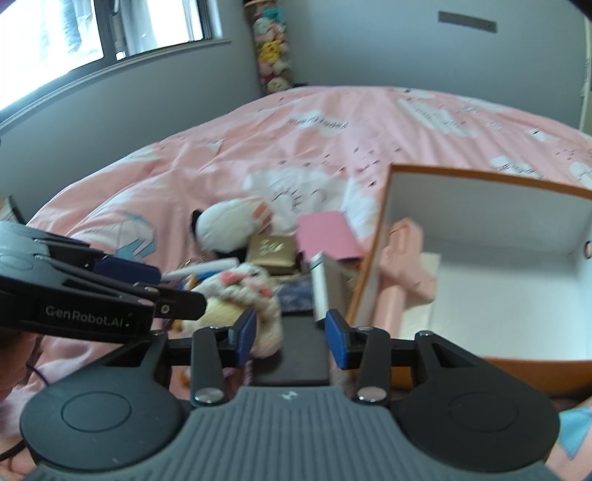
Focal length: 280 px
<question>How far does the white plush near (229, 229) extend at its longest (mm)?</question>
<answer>117 millimeters, roughly.</answer>
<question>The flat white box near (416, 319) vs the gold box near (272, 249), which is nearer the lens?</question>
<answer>the flat white box</answer>
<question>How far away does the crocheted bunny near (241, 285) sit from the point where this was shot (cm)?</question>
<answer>Around 21.4 centimeters.</answer>
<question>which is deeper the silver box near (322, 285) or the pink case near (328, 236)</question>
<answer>The pink case, by depth.</answer>
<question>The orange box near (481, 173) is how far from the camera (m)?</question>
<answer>0.250 meters, roughly.</answer>
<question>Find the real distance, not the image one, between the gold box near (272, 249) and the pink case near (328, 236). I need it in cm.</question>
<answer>Approximately 7.8 centimeters.</answer>
